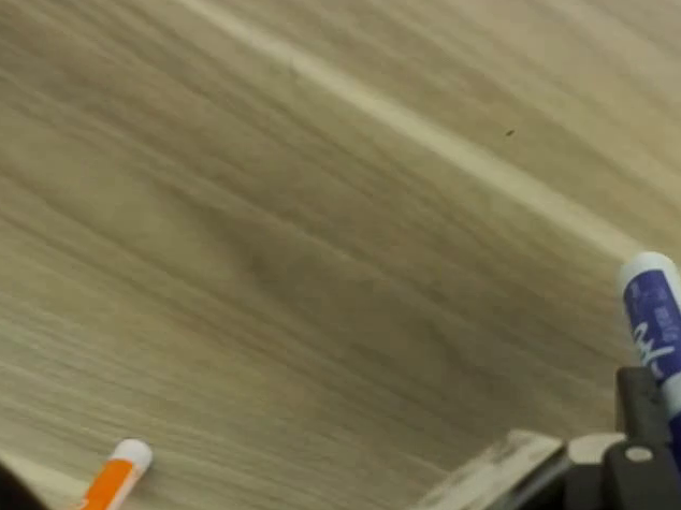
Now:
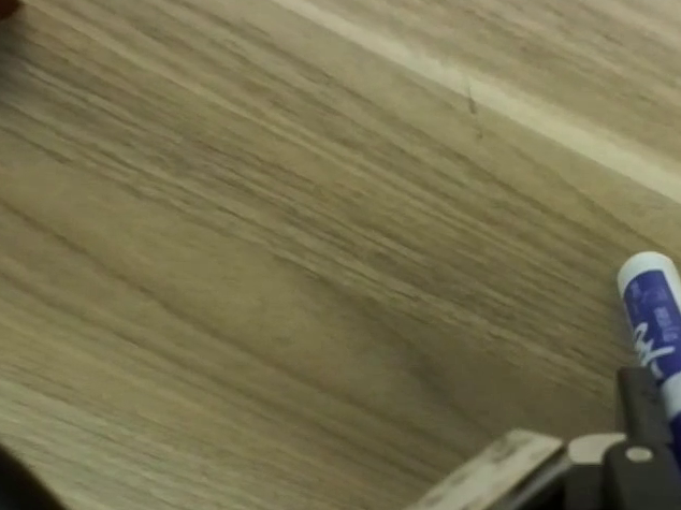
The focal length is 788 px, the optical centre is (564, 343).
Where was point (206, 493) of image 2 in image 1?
[80, 353]
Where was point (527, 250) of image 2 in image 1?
[334, 183]
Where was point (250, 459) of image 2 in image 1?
[117, 327]
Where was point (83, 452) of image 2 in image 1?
out of view
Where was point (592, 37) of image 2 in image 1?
[382, 32]
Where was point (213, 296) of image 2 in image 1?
[87, 197]
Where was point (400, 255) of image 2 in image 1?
[238, 177]
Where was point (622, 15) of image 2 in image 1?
[403, 20]
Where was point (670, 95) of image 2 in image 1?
[438, 80]
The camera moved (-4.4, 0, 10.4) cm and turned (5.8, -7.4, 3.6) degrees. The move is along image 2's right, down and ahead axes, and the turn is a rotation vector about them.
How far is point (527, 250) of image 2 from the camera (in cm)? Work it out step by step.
Match in image 1: (334, 183)
Lens distortion: small
Without the rotation = (334, 183) rotated by (-5.8, 7.4, -3.6) degrees = (437, 279)
Shift in x = 437 − 527 = -90 px
Pixels from centre = 437 − 564 = -127 px
Depth = (focal length × move right − pixels from centre × move ahead) ÷ shift = (788 × (-4.4) − (-127) × 10.4) ÷ (-90) = (-3467.2 − (-1320.8)) ÷ (-90) = -2146.4 ÷ (-90) = 23.8 cm
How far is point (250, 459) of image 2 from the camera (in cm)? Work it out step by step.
Match in image 1: (117, 327)
Lens distortion: small
Without the rotation = (117, 327) rotated by (-5.8, 7.4, -3.6) degrees = (244, 429)
Shift in y = 429 − 459 = -30 px
Pixels from centre = 429 − 343 = 86 px
Depth = (focal length × move down − pixels from centre × move ahead) ÷ shift = (788 × 0 − 86 × 10.4) ÷ (-30) = (0 − 894.4) ÷ (-30) = -894.4 ÷ (-30) = 29.8 cm
